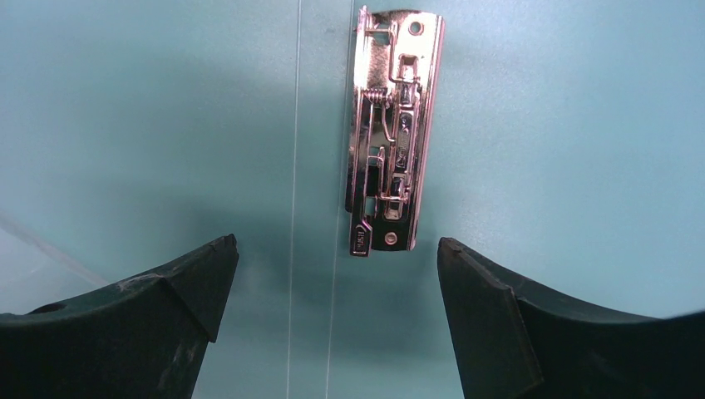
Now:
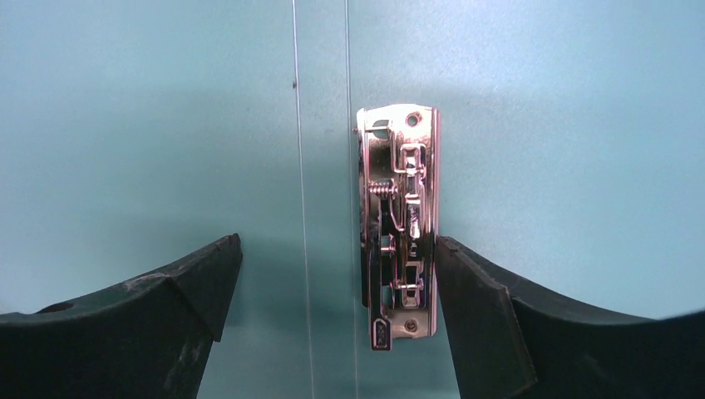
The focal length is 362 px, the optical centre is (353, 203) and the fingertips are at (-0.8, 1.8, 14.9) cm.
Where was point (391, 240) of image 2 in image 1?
[381, 151]
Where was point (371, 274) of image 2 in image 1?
[356, 177]
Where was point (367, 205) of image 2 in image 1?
[359, 108]
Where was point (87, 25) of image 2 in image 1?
out of view
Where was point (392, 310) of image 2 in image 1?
[374, 220]
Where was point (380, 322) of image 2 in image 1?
[360, 228]
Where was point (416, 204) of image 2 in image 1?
[409, 115]
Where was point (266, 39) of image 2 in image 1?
out of view
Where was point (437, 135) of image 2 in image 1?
[439, 47]
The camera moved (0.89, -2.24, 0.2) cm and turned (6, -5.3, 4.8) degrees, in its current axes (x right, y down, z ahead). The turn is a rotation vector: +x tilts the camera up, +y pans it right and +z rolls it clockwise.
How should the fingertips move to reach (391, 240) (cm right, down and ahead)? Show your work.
Match in image 1: (381, 151)
Lens distortion: small
Corrected for the turn = (381, 151) rotated by (-6, 5.3, -4.8) degrees = (412, 185)
Parallax in y = 185 - 240 = -55 px
Pixels from centre = 185 - 203 = -18 px
Depth = (focal length · move down - pixels from centre · move ahead) / parallax = (362 · (-2.24) - (-18) · 0.2) / (-55) = (-810.88 - (-3.6)) / (-55) = -807.28 / (-55) = 14.7 cm
Right of the camera = (x - centre x) · depth / focal length = (391 - 353) · 14.7 / 362 = 1.5 cm
Down from the camera = (y - centre y) · depth / focal length = (240 - 203) · 14.7 / 362 = 1.5 cm
Offset = (right, down, depth) - fingertips = (1.5, 1.5, 14.7) - (-0.8, 1.8, 14.9) = (2.3, -0.3, -0.2) cm
Would closing now pinch that exact spot? maybe
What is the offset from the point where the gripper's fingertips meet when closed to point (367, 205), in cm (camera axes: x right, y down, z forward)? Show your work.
Match in image 1: (359, 108)
Lens distortion: small
Corrected for the turn = (359, 108) rotated by (-6, 5.3, -4.8) degrees = (386, 146)
Parallax in y = 146 - 205 = -59 px
Pixels from centre = 146 - 203 = -57 px
Depth = (focal length · move down - pixels from centre · move ahead) / parallax = (362 · (-2.24) - (-57) · 0.2) / (-59) = (-810.88 - (-11.4)) / (-59) = -799.48 / (-59) = 13.6 cm
Right of the camera = (x - centre x) · depth / focal length = (367 - 353) · 13.6 / 362 = 0.5 cm
Down from the camera = (y - centre y) · depth / focal length = (205 - 203) · 13.6 / 362 = 0.1 cm
Offset = (right, down, depth) - fingertips = (0.5, 0.1, 13.6) - (-0.8, 1.8, 14.9) = (1.3, -1.7, -1.3) cm
Would closing now pinch that exact spot? no
